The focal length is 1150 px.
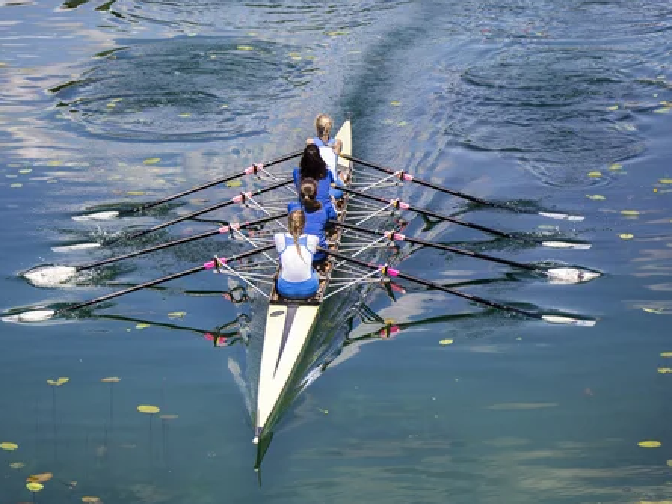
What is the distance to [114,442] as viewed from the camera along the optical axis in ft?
40.0

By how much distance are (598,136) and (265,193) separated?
6.68 m

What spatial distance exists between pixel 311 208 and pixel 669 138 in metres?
9.15

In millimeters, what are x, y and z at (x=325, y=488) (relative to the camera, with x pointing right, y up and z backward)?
(-104, -2333, -11331)

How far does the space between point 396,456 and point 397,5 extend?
21.0m

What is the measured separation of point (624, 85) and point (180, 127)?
31.2 feet

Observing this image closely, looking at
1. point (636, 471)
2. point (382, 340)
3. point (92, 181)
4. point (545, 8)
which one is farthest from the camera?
point (545, 8)

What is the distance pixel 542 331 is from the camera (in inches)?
583

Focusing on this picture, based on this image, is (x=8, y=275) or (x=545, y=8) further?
(x=545, y=8)

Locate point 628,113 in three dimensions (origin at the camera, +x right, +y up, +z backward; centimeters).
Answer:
(582, 274, -2305)

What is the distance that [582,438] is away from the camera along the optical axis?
12.3 meters

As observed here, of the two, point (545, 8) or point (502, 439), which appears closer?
point (502, 439)

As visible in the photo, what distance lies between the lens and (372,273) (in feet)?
50.3

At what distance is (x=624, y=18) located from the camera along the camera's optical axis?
29.5m

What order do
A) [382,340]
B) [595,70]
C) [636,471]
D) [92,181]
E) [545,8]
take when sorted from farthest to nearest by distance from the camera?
[545,8] > [595,70] > [92,181] > [382,340] > [636,471]

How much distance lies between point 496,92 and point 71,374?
13.4 meters

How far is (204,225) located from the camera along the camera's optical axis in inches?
724

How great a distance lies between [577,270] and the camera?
16.3m

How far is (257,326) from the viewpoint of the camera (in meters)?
14.5

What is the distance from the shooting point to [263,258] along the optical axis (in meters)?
16.7

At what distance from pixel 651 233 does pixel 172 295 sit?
7.30m

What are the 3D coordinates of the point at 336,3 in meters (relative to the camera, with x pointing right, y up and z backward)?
(0.00, 6.85, -31.82)
